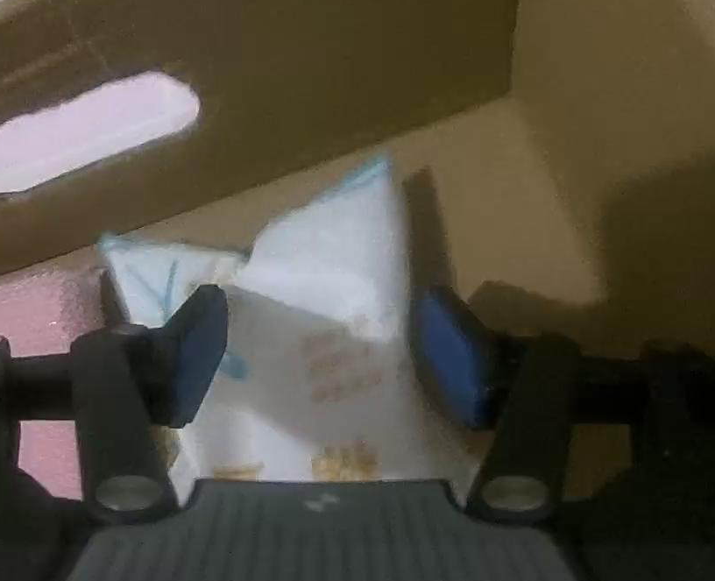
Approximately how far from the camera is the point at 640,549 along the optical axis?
5.6cm

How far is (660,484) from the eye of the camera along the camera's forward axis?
6.4 cm

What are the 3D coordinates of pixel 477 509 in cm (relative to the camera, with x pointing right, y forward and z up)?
(1.2, 6.5, -2.3)

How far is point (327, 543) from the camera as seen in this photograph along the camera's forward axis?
0.059 metres

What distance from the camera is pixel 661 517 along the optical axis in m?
0.060

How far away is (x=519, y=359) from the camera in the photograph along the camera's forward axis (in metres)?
0.092

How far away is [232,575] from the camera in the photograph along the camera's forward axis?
55 millimetres

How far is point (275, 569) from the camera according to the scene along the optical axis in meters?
0.056

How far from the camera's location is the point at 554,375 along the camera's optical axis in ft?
0.281

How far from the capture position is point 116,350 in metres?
0.087

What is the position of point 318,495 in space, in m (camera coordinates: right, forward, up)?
(-0.004, 0.065, -0.021)
